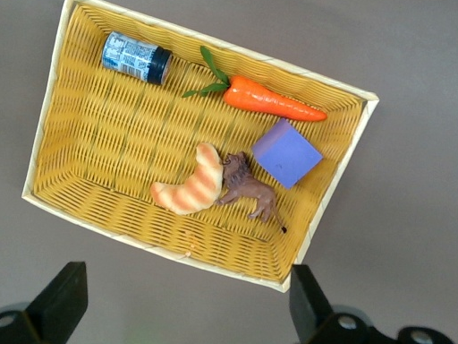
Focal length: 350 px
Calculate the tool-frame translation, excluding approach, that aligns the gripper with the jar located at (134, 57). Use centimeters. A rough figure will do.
left 9 cm; up 14 cm
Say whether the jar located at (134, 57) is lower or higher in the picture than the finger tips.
higher
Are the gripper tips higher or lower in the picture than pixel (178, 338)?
higher
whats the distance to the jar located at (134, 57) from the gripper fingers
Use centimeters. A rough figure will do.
32 cm
